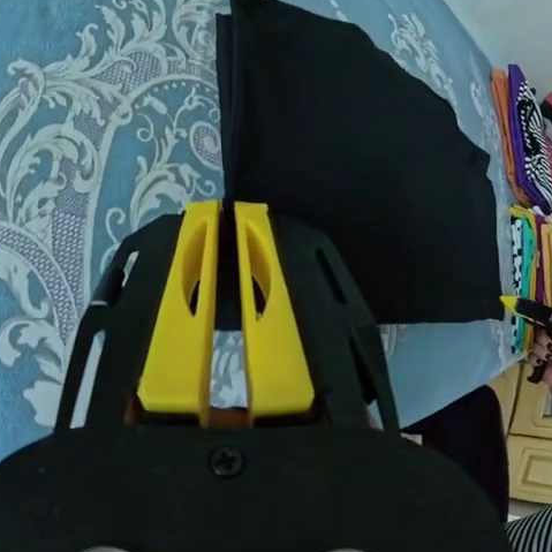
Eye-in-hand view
The z-distance from the camera to the spot at pixel [58, 256] is 0.216 metres.
In the real scene, the spot at pixel [393, 96] and the spot at pixel [73, 208] are separated by 0.529 metres, point to point.
The camera is separated from the spot at pixel [73, 208] by 0.222 metres.
